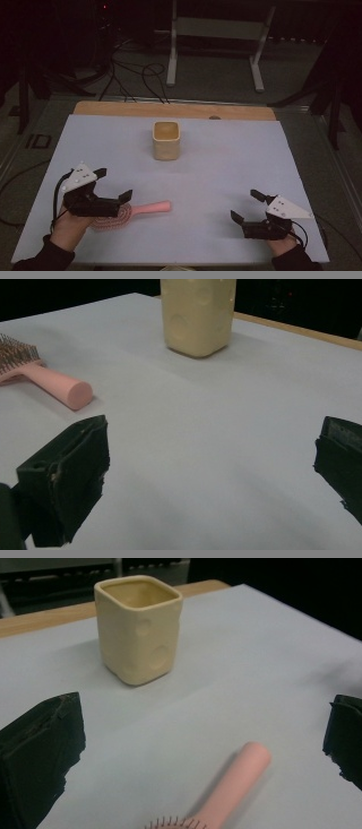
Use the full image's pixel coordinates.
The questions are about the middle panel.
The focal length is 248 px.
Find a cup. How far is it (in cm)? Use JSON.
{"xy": [200, 316], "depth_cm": 30.5}
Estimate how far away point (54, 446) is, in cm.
7.2
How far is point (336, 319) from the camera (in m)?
1.491
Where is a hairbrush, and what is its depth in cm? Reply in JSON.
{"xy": [19, 372], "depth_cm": 28.6}
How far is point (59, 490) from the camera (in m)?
0.063
